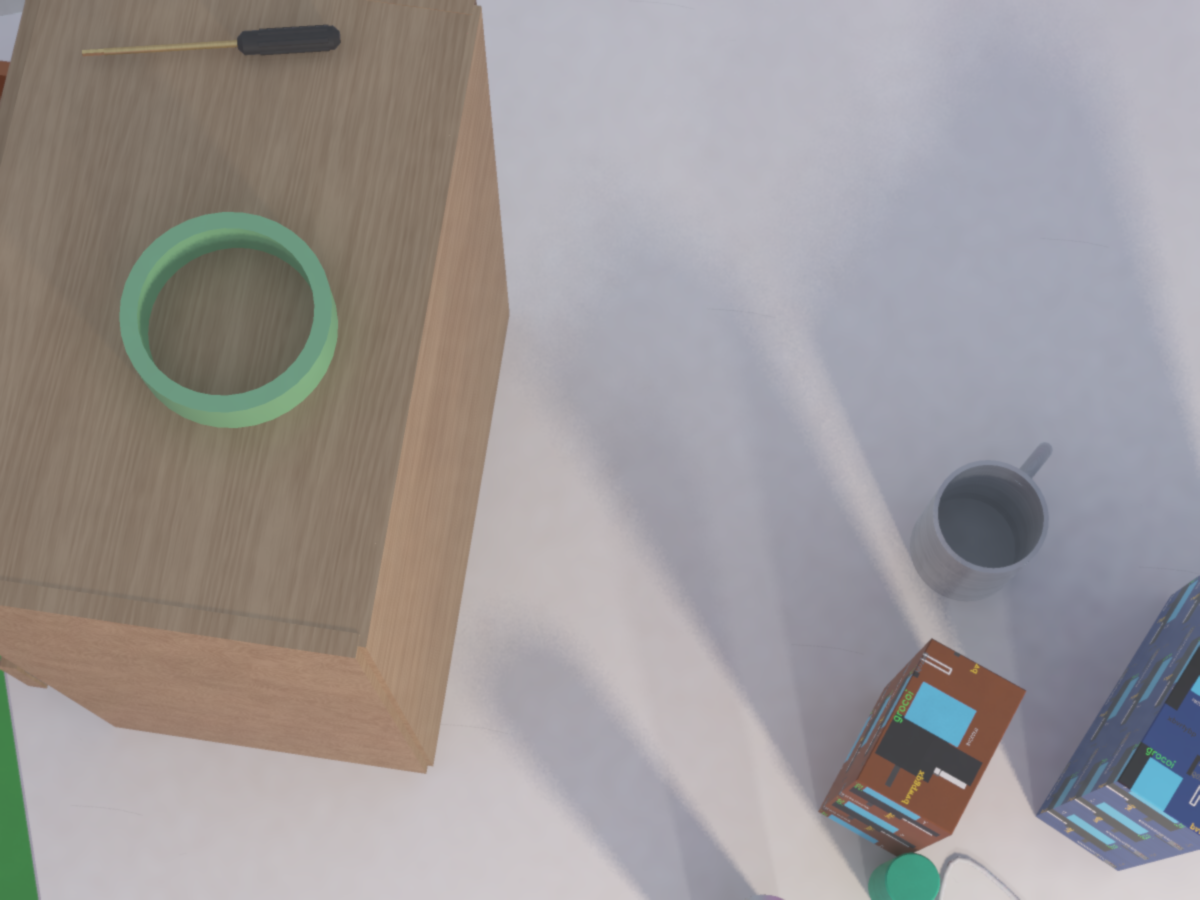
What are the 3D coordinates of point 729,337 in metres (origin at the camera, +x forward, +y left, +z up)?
(1.369, -0.086, 0.075)

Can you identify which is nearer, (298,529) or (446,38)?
(298,529)

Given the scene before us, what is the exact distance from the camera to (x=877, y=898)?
1.248 metres

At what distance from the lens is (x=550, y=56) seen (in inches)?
55.95

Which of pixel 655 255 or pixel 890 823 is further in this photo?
pixel 655 255

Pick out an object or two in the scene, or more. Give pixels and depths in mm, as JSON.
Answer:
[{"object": "screwdriver", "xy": [251, 42], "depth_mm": 935}]

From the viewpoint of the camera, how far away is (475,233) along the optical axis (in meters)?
1.075

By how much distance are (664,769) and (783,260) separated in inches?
13.75

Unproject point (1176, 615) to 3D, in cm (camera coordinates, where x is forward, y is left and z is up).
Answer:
(125.2, -35.0, -10.0)

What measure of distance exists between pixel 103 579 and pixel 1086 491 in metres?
0.704

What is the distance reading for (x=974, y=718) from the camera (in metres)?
1.123

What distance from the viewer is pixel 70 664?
103.1 cm

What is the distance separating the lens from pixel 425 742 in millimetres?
1214

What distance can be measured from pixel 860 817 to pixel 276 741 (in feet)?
1.150

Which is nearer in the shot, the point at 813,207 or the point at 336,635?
the point at 336,635

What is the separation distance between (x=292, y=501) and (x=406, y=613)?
13.9 centimetres

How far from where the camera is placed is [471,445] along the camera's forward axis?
1.231 meters

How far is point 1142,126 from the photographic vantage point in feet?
4.635
